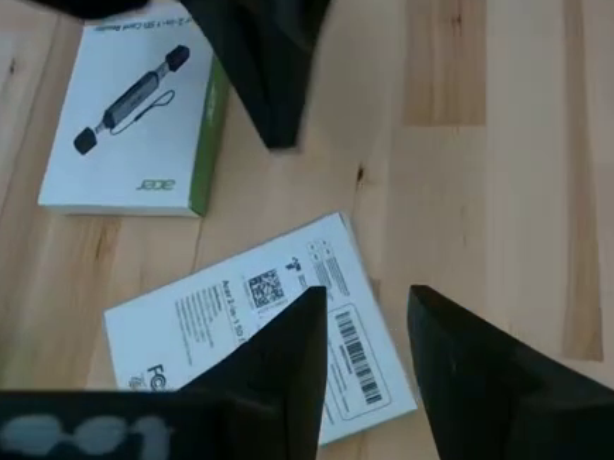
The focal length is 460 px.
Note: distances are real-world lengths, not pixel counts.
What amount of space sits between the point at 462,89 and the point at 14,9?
28.8 centimetres

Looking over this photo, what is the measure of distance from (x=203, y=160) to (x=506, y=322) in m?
0.154

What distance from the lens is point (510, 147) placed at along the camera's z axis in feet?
0.641

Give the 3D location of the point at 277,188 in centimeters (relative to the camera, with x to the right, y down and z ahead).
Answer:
(-1.4, -2.0, 21.9)

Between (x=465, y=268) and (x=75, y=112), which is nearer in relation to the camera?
(x=465, y=268)

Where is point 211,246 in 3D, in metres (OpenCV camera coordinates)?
(-0.045, 0.008, 0.219)

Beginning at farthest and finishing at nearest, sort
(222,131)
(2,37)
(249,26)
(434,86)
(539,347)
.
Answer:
1. (2,37)
2. (222,131)
3. (434,86)
4. (539,347)
5. (249,26)

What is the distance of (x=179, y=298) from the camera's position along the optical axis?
0.674ft

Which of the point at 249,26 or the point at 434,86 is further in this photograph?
the point at 434,86

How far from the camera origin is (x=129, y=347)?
0.664 ft

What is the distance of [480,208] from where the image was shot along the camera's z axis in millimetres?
192

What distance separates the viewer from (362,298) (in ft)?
0.621

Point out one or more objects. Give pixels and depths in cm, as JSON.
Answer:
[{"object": "white printed box", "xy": [216, 316], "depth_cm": 19.8}]

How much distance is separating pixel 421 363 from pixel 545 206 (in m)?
0.125

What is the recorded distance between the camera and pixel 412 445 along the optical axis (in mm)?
175

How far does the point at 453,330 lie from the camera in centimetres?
7.9

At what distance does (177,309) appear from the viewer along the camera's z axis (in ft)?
0.667

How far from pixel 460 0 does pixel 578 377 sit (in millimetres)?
212
